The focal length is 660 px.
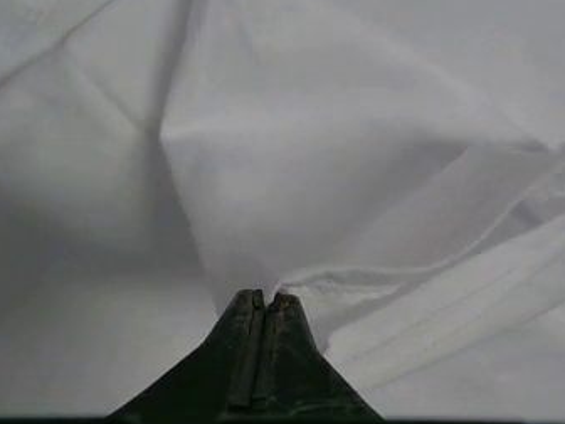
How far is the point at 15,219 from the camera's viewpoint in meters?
0.193

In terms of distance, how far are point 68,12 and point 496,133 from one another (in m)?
0.154

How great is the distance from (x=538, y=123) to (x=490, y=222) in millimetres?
44

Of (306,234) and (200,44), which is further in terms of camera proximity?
(306,234)

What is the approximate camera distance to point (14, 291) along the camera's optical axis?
20.2 centimetres

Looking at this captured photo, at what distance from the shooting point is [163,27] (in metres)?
0.189

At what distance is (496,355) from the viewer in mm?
290

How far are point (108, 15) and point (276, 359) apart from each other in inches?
4.76

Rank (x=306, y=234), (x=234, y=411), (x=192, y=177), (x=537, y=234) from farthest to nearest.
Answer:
(x=537, y=234) → (x=306, y=234) → (x=192, y=177) → (x=234, y=411)

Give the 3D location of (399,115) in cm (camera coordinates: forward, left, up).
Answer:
(22.6, -4.0, 3.3)

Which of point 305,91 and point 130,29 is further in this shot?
point 305,91

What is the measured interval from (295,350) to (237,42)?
0.119m

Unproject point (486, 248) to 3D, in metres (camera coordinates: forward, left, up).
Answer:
(0.250, -0.078, -0.014)

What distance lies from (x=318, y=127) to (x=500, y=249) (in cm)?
9.1

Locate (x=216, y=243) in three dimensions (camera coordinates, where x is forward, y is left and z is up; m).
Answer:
(0.219, 0.022, -0.010)

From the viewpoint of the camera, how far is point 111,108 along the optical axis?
192 millimetres

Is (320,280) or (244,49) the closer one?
(244,49)

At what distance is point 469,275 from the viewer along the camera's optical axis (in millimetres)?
251

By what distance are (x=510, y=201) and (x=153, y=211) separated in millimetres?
131

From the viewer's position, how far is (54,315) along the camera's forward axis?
0.210 m

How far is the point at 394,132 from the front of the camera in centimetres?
22.8

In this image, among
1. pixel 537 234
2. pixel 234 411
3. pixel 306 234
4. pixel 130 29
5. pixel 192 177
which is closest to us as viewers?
pixel 234 411

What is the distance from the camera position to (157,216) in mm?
209
